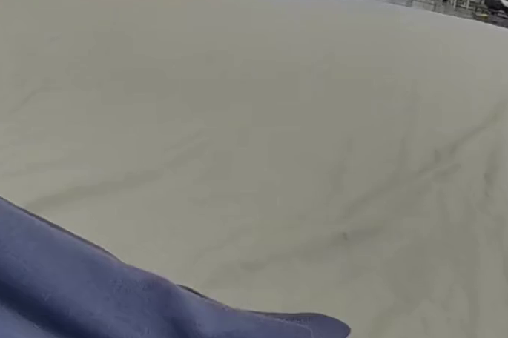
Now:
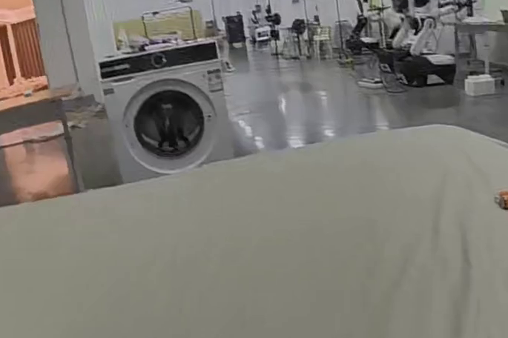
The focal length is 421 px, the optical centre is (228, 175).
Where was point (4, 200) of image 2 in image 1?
hidden
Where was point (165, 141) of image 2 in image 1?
hidden
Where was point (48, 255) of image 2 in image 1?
[189, 4]
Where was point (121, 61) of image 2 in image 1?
out of view
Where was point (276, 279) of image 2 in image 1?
[411, 52]
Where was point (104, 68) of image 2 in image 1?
out of view
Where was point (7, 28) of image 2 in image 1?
out of view
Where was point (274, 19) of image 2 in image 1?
out of view
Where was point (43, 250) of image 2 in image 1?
[184, 2]
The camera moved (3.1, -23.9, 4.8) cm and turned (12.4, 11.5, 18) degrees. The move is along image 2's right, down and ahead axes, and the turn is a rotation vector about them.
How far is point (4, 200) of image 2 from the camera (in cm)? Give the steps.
Match in image 1: hidden, so can't triangulate
Depth by eye: about 282.1 cm
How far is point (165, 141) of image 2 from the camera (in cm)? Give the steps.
Match in image 1: hidden, so can't triangulate
Depth by eye: about 222.6 cm
